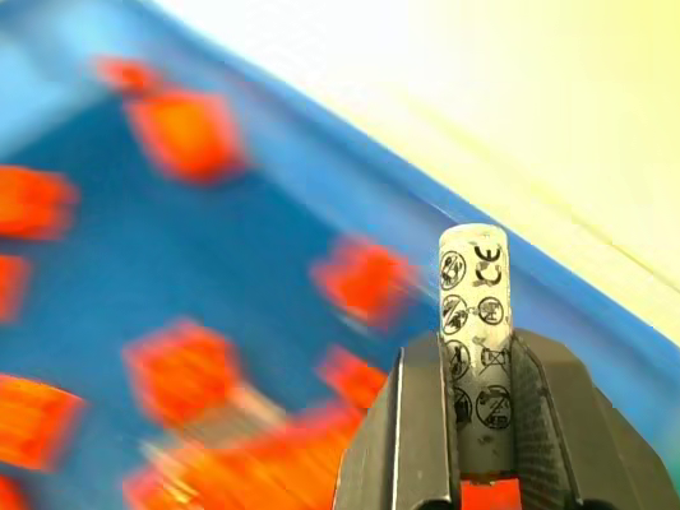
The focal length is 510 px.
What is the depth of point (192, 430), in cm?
18.2
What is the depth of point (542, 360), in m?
0.078
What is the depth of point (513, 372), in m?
0.088
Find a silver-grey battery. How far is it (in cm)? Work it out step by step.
Location: (475, 264)
Opposite edges: (474, 224), (479, 481)
Size in the image = √((479 - 474)² + (481 - 224)²) = 257 px
Physical size ≈ 4.8 cm
Depth = focal length · physical size / size in the image = 510 · 4.8 / 257 = 9.5 cm
